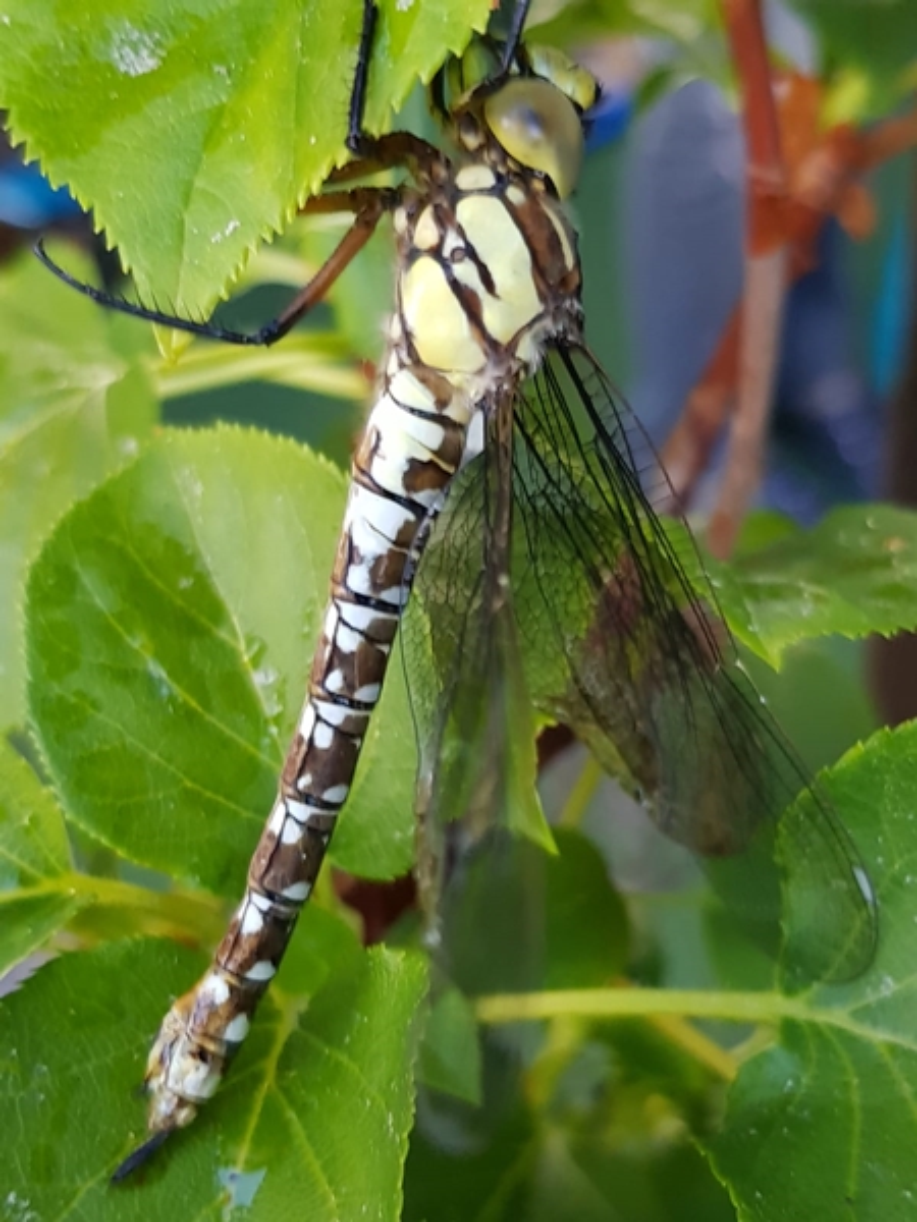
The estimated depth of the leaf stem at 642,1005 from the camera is 11.6cm.
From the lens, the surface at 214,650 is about 11.7cm away.
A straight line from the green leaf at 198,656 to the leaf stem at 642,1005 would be 3.6cm long.
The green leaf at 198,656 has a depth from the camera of 11.7cm.
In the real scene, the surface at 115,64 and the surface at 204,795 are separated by 4.8cm, point to point.
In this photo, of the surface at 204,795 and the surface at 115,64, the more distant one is the surface at 204,795.
